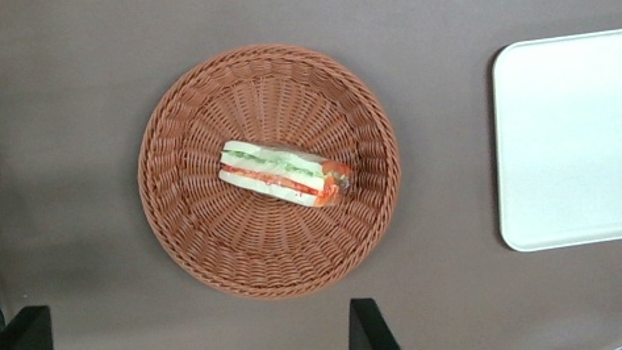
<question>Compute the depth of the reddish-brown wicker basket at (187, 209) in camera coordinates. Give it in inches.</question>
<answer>24.3in.</answer>
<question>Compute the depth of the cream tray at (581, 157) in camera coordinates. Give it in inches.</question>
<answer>25.1in.</answer>
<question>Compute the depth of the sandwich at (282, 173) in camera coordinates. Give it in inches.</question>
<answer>20.8in.</answer>
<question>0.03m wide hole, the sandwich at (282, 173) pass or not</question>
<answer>Nope.</answer>
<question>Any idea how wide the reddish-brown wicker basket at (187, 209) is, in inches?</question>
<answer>11.6in.</answer>
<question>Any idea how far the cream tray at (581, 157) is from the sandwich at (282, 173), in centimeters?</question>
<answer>39.6cm.</answer>
